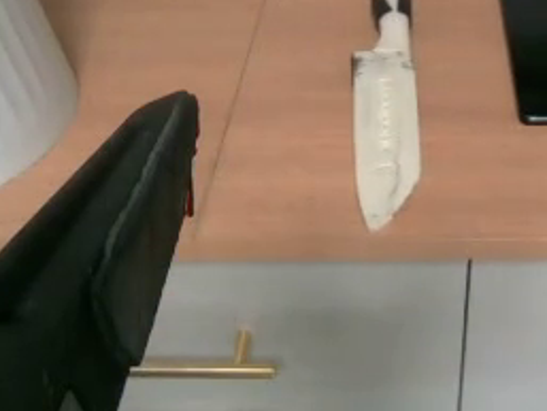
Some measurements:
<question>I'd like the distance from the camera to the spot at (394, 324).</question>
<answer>499 millimetres</answer>
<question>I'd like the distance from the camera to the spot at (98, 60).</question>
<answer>545 millimetres</answer>
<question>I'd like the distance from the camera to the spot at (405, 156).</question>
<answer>421 millimetres</answer>
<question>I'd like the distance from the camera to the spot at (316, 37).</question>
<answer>535 millimetres</answer>
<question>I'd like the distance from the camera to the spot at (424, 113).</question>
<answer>459 millimetres</answer>
